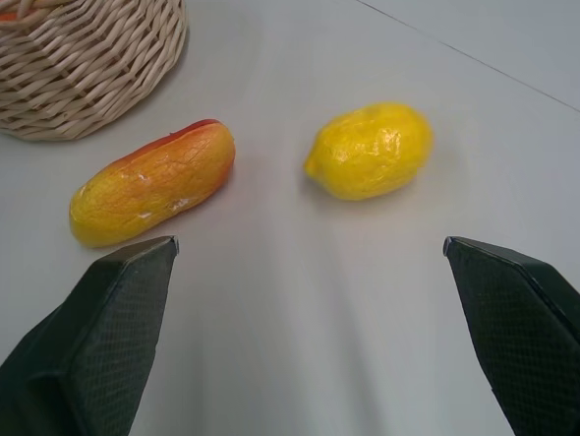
At which pixel can you see the lemon, and how far away, in inches?
370,151, 8.3 inches
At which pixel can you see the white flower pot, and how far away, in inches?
I can't find the white flower pot in this picture.
In this picture, how far from the camera is the point at 475,285?
The distance from the camera to the point at 475,285 is 3.5 inches.
